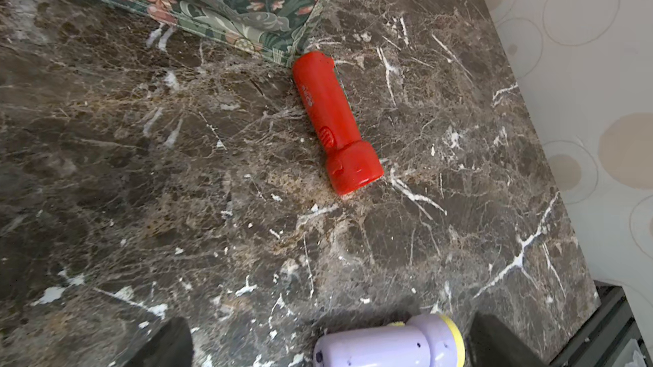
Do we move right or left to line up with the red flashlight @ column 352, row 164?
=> Right
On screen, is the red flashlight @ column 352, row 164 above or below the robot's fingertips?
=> Above
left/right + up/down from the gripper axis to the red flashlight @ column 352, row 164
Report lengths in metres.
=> Right: 0.019 m, down: 0.048 m
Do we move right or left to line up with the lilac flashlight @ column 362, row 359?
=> Right
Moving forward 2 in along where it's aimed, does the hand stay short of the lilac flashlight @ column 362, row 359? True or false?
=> True
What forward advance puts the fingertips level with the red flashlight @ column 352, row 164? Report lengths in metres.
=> Around 0.176 m
